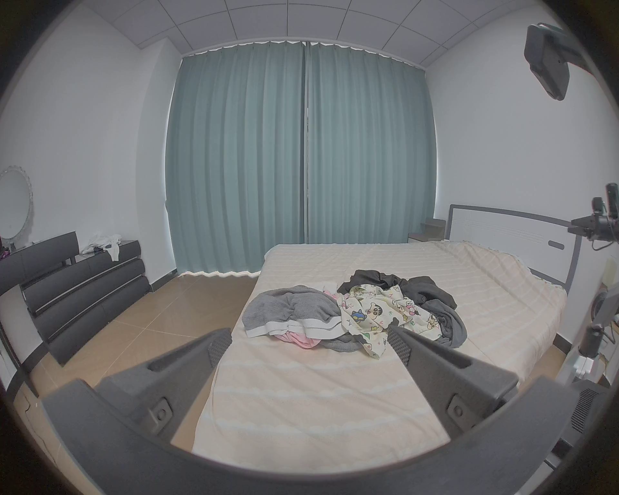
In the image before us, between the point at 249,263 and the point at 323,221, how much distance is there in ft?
3.15

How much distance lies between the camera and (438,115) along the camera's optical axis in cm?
145.5

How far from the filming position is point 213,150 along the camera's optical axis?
147.3cm

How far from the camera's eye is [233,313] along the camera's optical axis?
3.782 feet

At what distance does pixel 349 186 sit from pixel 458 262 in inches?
49.93

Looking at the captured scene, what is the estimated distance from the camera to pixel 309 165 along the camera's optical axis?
1.61 meters

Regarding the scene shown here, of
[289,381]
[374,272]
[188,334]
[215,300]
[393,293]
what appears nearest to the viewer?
[289,381]

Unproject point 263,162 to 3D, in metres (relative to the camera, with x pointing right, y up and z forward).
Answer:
(-0.471, 0.876, 1.575)

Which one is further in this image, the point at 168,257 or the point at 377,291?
the point at 168,257

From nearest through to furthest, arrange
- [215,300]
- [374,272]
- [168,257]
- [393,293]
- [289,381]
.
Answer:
1. [289,381]
2. [393,293]
3. [374,272]
4. [215,300]
5. [168,257]

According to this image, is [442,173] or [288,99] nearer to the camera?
[288,99]

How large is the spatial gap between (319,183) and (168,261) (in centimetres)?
194.6

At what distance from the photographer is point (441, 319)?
38.8 centimetres

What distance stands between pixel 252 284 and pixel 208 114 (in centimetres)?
193.2

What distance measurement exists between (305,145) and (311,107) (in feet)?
1.50

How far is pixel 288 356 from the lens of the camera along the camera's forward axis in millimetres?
367

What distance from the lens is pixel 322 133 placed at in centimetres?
154.1

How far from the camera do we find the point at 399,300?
0.46 m

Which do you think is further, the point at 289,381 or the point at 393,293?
the point at 393,293

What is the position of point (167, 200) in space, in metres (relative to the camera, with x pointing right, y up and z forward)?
(-1.611, 0.531, 1.509)

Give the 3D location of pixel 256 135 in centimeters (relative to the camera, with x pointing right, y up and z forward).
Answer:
(-54.5, 116.3, 149.0)

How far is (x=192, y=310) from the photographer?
1.13 metres

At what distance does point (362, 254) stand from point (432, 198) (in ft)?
5.07
